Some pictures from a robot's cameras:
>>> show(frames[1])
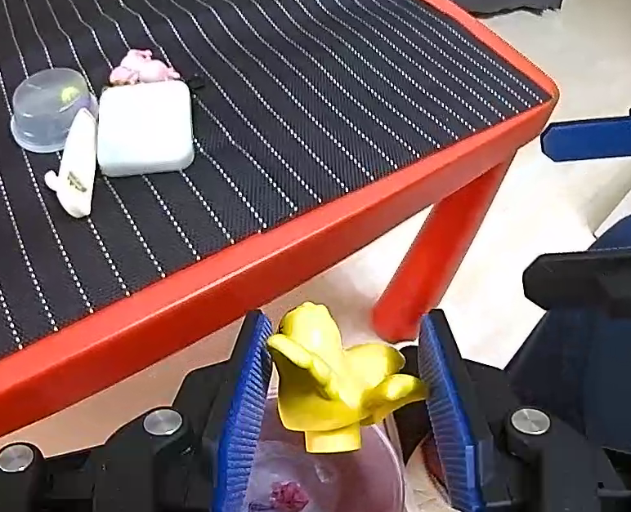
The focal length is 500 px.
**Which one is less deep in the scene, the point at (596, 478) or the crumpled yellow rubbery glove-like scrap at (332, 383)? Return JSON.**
{"answer": "point at (596, 478)"}

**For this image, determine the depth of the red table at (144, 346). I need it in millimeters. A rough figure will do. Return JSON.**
{"answer_mm": 235}

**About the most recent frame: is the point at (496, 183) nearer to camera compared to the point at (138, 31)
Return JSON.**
{"answer": false}

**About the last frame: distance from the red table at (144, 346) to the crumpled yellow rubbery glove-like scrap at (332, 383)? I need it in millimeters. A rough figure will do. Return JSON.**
{"answer_mm": 157}

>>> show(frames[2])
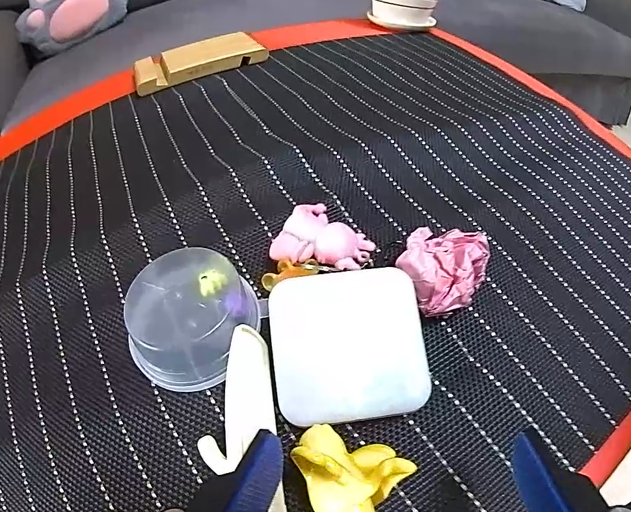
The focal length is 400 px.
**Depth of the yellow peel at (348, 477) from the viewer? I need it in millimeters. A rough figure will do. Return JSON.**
{"answer_mm": 110}

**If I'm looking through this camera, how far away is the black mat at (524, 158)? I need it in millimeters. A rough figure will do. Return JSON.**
{"answer_mm": 258}

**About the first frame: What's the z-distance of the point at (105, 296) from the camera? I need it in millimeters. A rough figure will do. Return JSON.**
{"answer_mm": 226}

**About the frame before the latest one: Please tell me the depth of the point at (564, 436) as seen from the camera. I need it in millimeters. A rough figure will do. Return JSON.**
{"answer_mm": 72}

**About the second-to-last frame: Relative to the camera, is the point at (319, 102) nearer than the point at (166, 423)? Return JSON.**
{"answer": false}

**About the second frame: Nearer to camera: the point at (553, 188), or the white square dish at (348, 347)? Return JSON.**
{"answer": "white square dish at (348, 347)"}

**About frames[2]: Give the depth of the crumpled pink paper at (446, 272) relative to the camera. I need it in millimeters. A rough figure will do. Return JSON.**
{"answer_mm": 152}

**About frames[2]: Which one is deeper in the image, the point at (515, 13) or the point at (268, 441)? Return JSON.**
{"answer": "point at (515, 13)"}

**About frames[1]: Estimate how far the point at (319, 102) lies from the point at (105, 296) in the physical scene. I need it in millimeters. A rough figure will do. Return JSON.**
{"answer_mm": 195}

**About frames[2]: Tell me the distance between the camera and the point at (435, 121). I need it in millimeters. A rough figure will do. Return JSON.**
{"answer_mm": 279}

